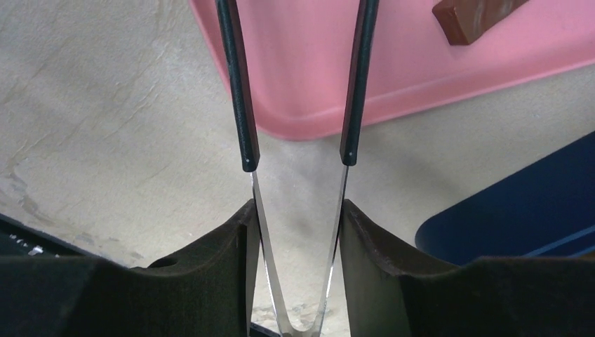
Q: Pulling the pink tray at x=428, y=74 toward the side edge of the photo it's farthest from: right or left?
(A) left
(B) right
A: (A) left
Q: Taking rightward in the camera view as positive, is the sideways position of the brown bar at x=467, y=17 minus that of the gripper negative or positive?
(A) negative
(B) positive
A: (B) positive
